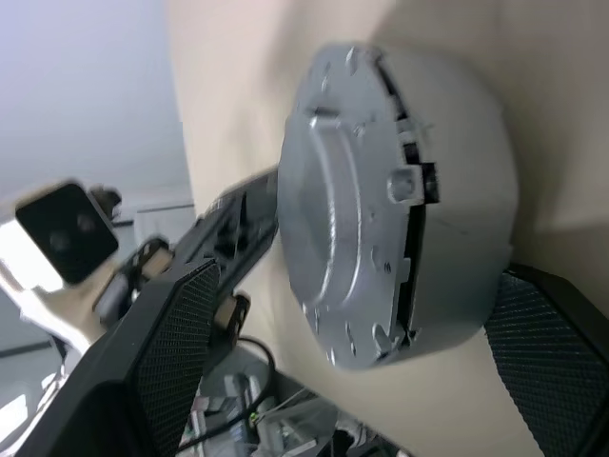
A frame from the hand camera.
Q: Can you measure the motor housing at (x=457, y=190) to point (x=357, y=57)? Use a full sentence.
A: A straight line from the motor housing at (x=457, y=190) to point (x=357, y=57) would be 3.6 cm long.
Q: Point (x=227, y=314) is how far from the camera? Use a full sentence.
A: The depth of point (x=227, y=314) is 17.0 cm.
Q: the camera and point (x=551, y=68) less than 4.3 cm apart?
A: no
